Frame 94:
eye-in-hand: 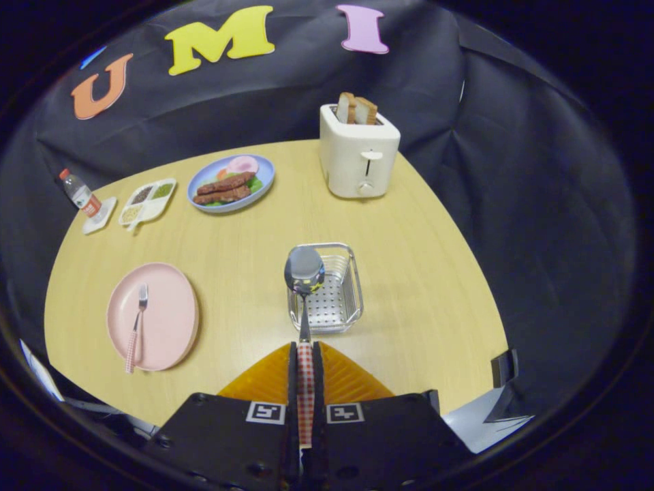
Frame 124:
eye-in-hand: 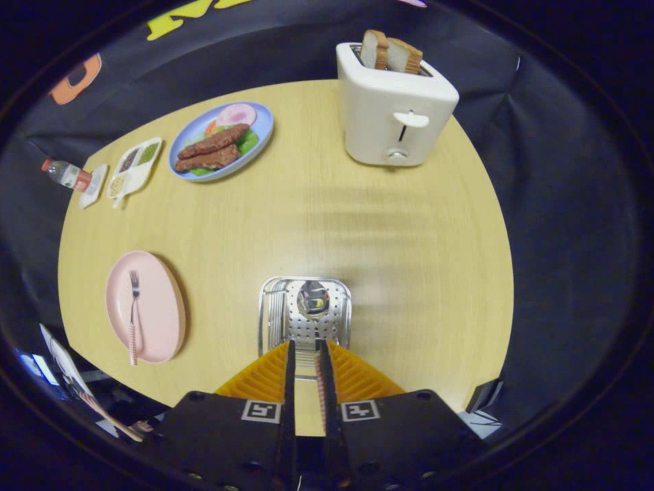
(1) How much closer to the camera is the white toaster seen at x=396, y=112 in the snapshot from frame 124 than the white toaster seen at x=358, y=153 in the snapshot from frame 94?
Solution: 156 mm
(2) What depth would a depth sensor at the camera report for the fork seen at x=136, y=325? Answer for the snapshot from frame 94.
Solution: 238 mm
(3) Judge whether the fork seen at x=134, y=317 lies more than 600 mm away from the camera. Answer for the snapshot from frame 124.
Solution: no
